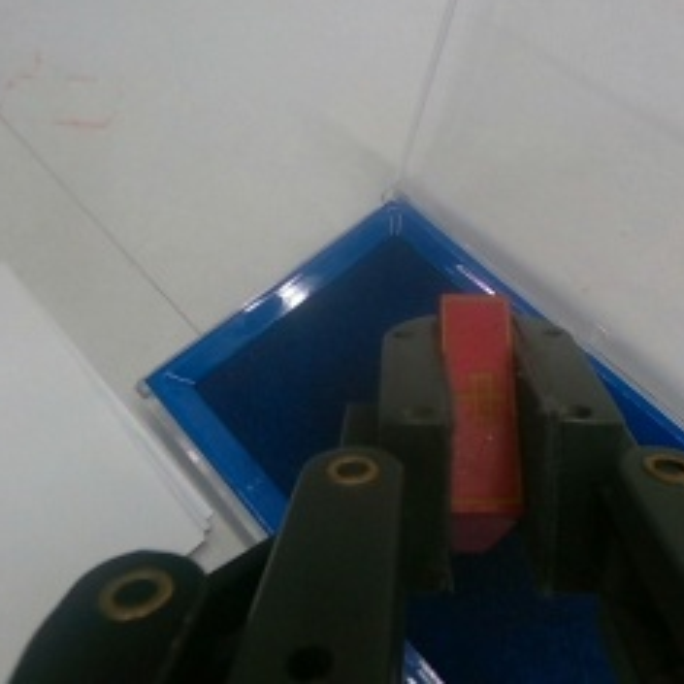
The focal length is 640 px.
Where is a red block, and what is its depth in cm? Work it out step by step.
Pixel: (478, 350)
Edge pixels: (475, 297), (488, 549)
Size in pixels = √((488 − 475)² + (549 − 297)²) = 252 px
Real size ≈ 4.1 cm
Depth = focal length × real size / size in pixels = 640 × 4.1 / 252 = 10.4 cm
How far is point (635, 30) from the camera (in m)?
0.235
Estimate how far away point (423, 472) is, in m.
0.077
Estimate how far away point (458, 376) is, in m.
0.095
